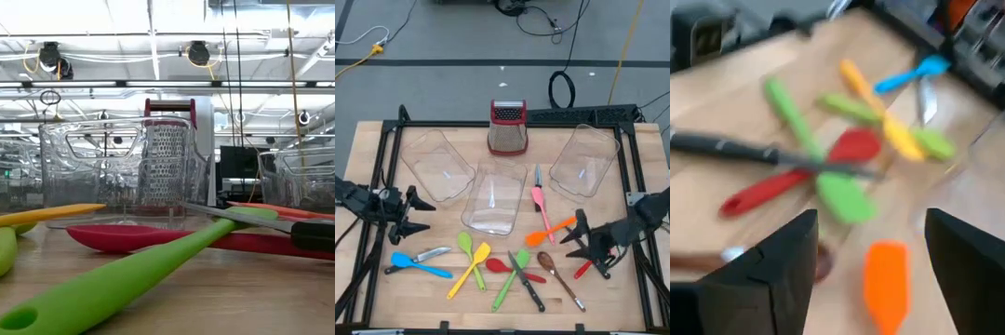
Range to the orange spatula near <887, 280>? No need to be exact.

23 cm

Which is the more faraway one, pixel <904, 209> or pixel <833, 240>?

pixel <904, 209>

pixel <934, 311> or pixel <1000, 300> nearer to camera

pixel <1000, 300>

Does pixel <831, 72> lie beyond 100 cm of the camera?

no

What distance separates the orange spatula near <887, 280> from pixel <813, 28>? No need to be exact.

41 cm

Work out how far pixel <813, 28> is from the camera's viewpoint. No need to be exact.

48 cm

